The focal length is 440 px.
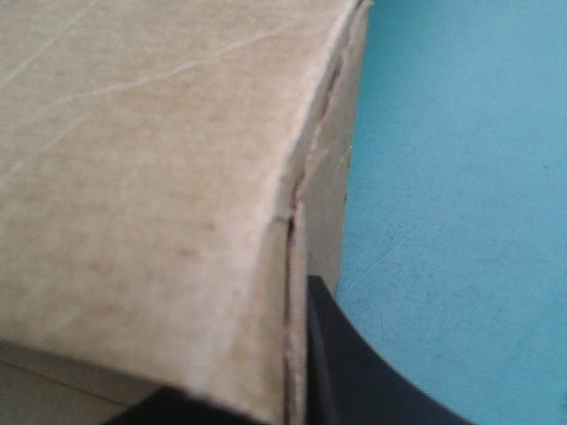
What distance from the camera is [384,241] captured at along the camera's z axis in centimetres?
27.2

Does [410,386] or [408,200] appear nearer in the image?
[410,386]

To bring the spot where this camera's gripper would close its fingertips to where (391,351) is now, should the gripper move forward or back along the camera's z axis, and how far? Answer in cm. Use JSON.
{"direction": "forward", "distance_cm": 11.6}

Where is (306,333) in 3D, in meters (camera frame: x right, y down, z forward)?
(0.005, 0.029, 0.090)

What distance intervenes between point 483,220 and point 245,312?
0.242 metres

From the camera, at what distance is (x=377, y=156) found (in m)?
0.306

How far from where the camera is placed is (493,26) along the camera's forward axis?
1.203ft

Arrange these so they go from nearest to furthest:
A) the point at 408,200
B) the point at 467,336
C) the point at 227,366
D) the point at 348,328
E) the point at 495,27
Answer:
the point at 227,366, the point at 348,328, the point at 467,336, the point at 408,200, the point at 495,27

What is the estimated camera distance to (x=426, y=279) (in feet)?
0.846

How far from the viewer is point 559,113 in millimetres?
316

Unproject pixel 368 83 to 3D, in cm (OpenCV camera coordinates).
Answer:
(6.7, -8.4, 34.1)

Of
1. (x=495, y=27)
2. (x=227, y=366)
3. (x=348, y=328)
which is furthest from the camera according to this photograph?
(x=495, y=27)

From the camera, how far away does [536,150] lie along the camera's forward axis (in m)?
0.301

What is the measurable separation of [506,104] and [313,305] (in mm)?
287

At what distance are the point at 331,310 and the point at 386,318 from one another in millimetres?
164

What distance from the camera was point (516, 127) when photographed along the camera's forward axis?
31.2 cm

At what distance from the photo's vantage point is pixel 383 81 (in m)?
0.342

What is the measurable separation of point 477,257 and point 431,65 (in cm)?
16.3

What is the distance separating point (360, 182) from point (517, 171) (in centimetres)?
10.4

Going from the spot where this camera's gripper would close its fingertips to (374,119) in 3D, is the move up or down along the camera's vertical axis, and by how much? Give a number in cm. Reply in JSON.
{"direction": "up", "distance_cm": 8.5}

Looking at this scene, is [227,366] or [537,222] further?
[537,222]

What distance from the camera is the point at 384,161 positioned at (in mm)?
303

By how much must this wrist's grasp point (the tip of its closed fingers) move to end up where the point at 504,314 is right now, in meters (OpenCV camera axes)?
(0.122, 0.036, 0.123)

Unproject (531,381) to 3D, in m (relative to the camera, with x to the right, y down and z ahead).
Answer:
(0.128, 0.097, 0.227)

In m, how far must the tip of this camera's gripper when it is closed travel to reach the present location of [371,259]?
0.154

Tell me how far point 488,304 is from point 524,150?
116 mm

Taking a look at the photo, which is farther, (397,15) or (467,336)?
(397,15)
